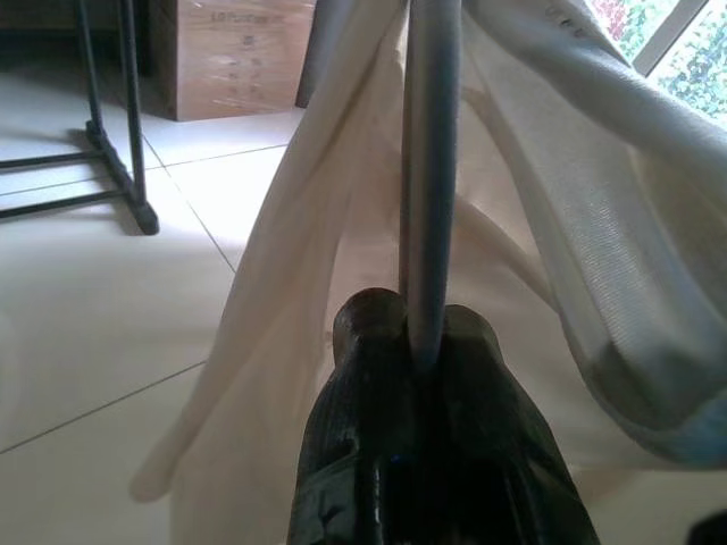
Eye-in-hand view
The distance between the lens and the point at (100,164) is 41.2 in.
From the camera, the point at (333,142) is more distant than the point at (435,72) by 3.8 in.
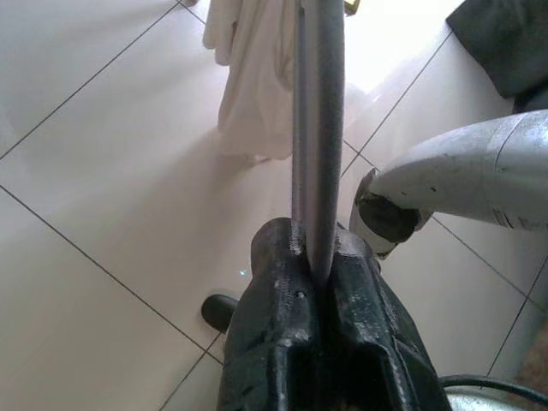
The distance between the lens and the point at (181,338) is 28.1 in.
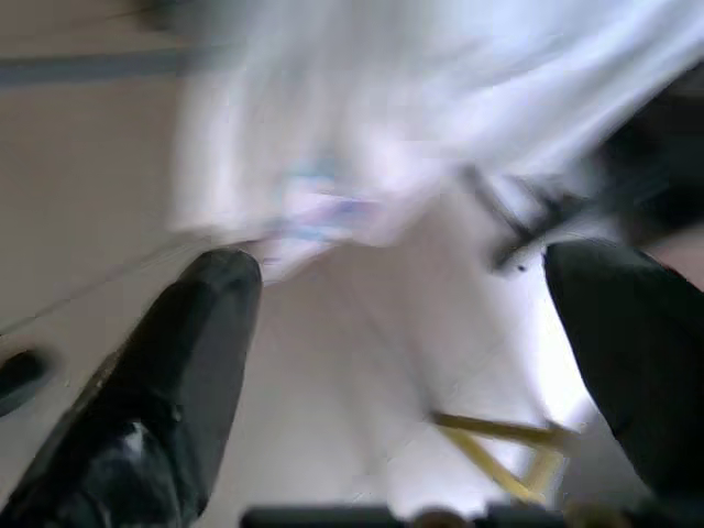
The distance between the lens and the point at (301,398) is 34.0 in.
